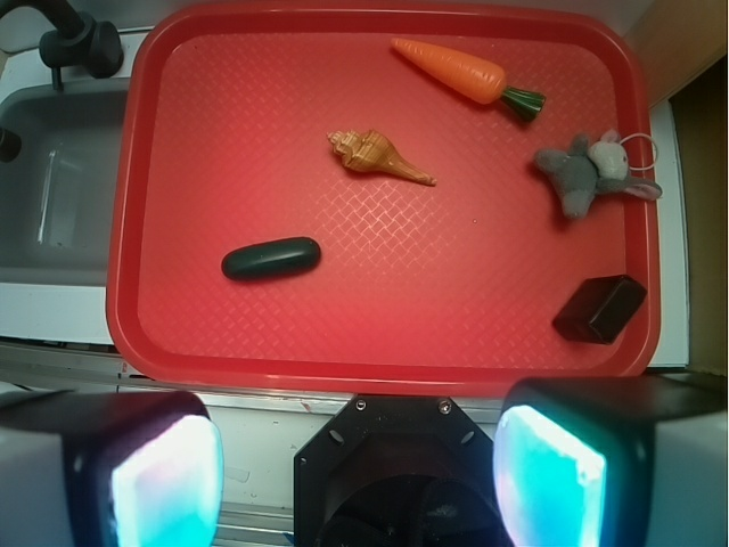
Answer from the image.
Lengthwise, the dark blue pebble comes in at around 3 in.
From the image, the width of the dark blue pebble is estimated at 1 in.
From the look of it, the seashell is 11 in from the camera.
A grasp on the black box requires a jaw opening of about 2 in.
